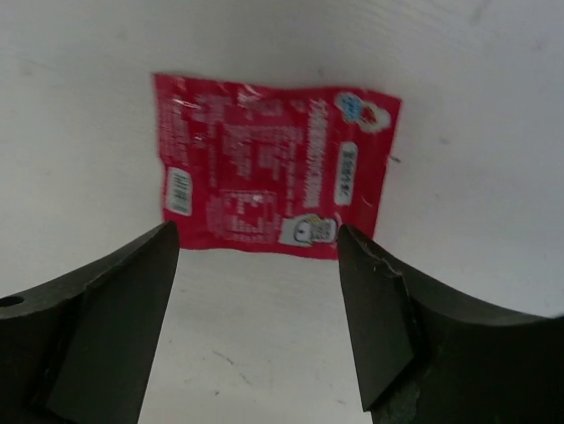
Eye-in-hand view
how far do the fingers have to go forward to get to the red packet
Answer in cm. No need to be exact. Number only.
4
